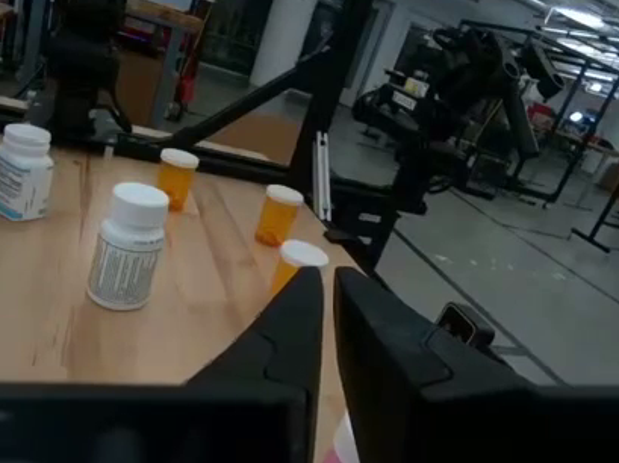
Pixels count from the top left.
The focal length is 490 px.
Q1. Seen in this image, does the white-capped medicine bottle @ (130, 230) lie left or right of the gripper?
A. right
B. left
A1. B.

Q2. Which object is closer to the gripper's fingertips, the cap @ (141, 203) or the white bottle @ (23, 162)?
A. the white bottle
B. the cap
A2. B.

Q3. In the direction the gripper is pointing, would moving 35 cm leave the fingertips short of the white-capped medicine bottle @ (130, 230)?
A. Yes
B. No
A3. B.

